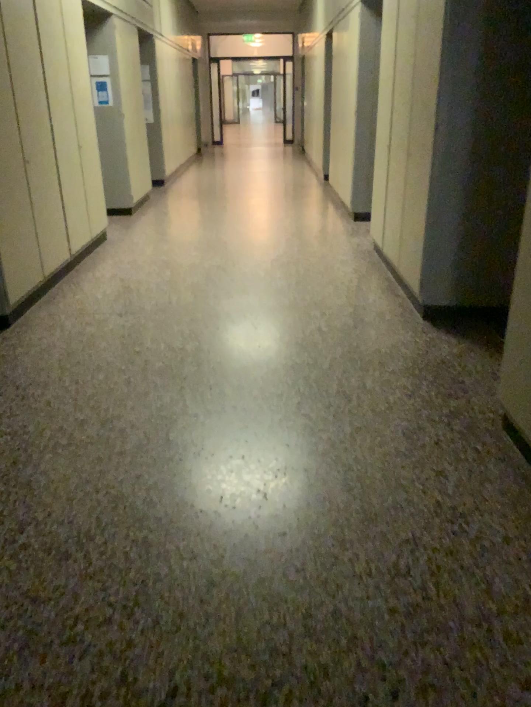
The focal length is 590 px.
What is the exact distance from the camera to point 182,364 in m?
3.23

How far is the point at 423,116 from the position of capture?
356 centimetres

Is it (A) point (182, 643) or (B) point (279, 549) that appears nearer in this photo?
(A) point (182, 643)

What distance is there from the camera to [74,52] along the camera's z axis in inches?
196

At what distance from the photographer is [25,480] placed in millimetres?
2301

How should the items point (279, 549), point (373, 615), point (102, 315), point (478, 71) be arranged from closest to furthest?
1. point (373, 615)
2. point (279, 549)
3. point (478, 71)
4. point (102, 315)

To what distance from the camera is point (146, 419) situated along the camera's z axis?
106 inches

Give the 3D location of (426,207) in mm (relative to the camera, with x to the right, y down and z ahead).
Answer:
(964, -828, 3539)

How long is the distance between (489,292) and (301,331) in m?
1.21

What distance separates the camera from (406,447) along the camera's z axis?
2461mm

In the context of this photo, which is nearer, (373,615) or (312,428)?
(373,615)

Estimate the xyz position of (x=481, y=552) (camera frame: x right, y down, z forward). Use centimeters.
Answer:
(69, 66, 189)

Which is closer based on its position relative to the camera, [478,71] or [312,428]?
[312,428]

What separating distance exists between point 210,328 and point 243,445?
1.34m

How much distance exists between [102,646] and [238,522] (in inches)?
24.0

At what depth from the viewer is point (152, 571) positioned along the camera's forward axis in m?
1.84

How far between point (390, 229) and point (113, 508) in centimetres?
314

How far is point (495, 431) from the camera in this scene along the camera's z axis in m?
2.57

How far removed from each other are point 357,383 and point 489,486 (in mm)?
938

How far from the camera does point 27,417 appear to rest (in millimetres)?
2744

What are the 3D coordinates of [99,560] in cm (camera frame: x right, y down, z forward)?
(-52, 69, 189)

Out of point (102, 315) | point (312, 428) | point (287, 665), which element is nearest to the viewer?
point (287, 665)

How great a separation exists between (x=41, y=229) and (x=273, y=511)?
3013 mm
